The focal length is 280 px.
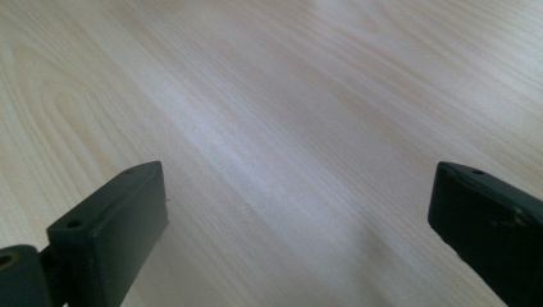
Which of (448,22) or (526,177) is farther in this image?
(448,22)

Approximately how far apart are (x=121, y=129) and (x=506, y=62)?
0.727 ft

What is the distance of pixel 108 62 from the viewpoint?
6.42 inches

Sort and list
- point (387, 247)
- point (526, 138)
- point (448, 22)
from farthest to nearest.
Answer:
1. point (448, 22)
2. point (526, 138)
3. point (387, 247)

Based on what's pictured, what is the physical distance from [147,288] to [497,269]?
121 mm

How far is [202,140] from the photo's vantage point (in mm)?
143

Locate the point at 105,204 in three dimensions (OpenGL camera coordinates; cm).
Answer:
(-3.9, -1.2, -6.6)

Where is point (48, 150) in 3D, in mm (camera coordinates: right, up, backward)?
(-114, 1, -141)

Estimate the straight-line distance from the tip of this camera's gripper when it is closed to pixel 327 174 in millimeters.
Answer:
30

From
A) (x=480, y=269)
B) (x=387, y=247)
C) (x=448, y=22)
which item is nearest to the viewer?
(x=480, y=269)

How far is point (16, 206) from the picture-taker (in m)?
0.13

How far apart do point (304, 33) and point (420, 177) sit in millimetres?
107

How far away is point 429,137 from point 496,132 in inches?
1.40

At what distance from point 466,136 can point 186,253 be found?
0.15 m

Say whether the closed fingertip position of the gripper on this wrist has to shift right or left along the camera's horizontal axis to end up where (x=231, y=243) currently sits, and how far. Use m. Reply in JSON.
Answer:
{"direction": "left", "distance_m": 0.026}

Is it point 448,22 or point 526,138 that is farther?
point 448,22

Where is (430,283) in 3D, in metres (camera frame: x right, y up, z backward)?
(0.067, -0.055, -0.116)

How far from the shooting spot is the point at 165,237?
0.12 m

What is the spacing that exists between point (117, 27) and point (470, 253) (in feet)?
0.69

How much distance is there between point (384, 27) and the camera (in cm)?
17.3

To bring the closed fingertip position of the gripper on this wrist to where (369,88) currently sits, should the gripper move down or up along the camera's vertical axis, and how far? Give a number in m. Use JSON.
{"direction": "up", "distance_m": 0.042}

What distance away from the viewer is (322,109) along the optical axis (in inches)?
5.89

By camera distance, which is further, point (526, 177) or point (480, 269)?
point (526, 177)

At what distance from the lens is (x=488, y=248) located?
71mm

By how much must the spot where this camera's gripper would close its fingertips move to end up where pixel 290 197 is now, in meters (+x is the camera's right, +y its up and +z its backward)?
(0.000, -0.014, -0.018)

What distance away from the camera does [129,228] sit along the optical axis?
7.1 centimetres

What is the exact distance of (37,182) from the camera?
0.13 metres
